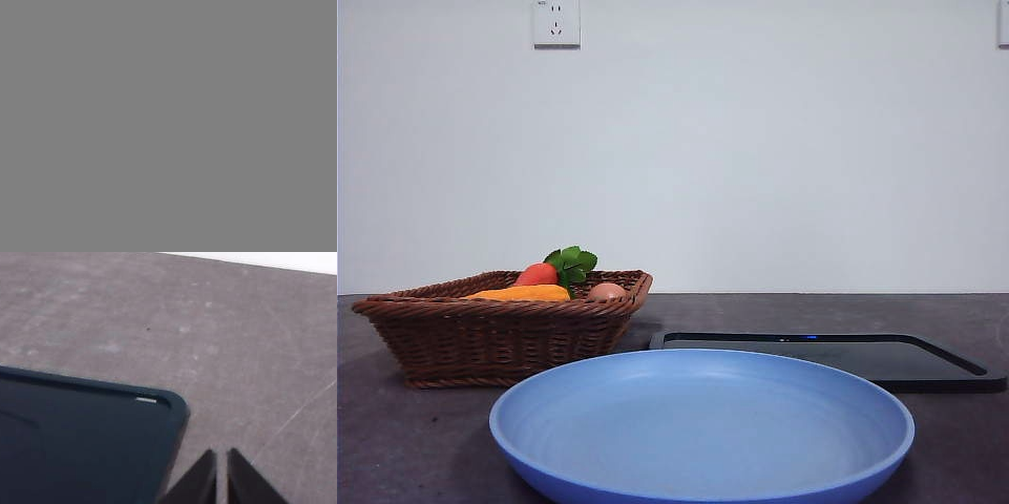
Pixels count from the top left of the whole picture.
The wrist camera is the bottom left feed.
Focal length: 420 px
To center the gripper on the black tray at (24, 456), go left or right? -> From what I can see, left.
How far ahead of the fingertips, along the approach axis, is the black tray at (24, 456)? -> About 14.3 centimeters, forward only.
